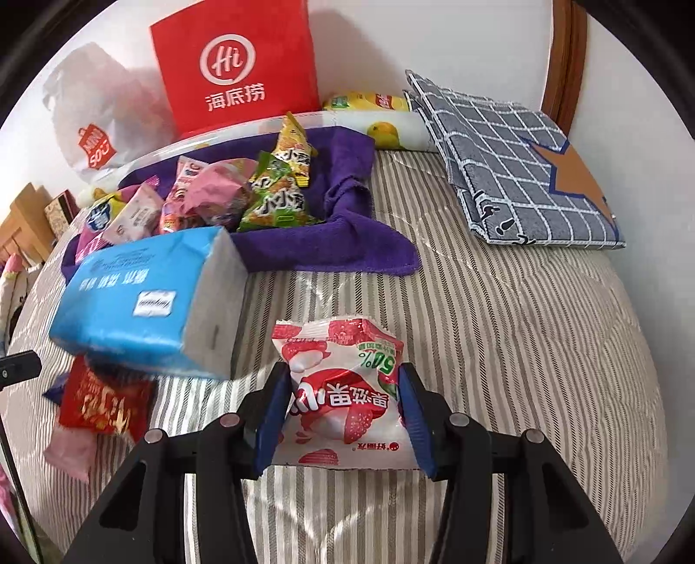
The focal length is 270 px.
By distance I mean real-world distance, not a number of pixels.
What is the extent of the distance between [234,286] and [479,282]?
0.180 metres

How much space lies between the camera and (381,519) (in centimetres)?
10.4

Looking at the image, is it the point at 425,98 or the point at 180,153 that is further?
the point at 180,153

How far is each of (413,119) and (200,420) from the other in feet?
1.285

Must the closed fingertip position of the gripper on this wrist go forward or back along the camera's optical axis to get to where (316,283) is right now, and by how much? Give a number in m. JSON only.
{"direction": "forward", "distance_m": 0.062}

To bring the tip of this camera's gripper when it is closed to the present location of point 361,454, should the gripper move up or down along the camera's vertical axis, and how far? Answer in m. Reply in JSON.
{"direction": "down", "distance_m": 0.025}

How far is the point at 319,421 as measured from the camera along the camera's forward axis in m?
0.098

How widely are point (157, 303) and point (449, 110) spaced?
333 millimetres

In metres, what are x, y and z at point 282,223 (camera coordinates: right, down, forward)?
(-0.044, -0.058, 0.187)

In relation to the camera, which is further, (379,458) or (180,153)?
(180,153)

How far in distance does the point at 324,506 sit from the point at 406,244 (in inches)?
7.10

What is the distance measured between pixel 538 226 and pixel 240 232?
9.87 inches

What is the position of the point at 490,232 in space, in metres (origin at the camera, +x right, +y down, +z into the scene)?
(0.119, -0.056, 0.188)

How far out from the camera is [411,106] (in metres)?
0.332

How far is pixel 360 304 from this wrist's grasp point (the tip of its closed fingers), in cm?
6.3

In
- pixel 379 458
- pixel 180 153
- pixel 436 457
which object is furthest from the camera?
pixel 180 153

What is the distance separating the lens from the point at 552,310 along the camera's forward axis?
0.560 feet

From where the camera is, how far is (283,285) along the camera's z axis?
0.629ft

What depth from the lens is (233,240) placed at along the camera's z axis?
0.552 ft

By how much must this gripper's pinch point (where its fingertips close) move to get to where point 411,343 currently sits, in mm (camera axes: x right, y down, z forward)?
(41, -10, 33)

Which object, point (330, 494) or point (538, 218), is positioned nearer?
point (330, 494)

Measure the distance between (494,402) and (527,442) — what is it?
0.087m

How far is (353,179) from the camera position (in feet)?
0.656

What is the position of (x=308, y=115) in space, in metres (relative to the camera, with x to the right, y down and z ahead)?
(-0.045, -0.242, 0.283)

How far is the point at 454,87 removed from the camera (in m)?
0.345

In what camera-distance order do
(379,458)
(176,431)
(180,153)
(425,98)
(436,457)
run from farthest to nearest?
(180,153)
(425,98)
(176,431)
(379,458)
(436,457)

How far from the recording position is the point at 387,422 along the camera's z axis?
99 millimetres
